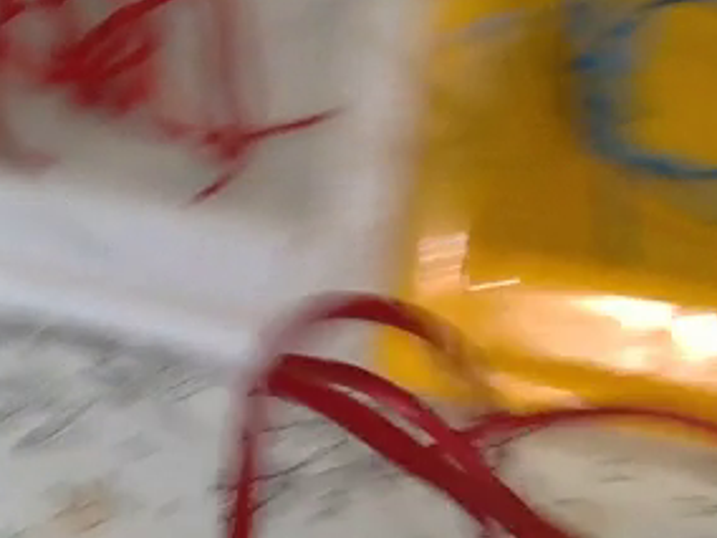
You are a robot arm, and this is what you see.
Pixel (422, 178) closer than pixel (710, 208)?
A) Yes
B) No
A
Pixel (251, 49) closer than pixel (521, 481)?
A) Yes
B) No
B
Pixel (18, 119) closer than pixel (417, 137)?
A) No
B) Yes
A
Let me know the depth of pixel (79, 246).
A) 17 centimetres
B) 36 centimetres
A
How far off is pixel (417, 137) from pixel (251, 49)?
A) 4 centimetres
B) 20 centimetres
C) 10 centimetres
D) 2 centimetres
C
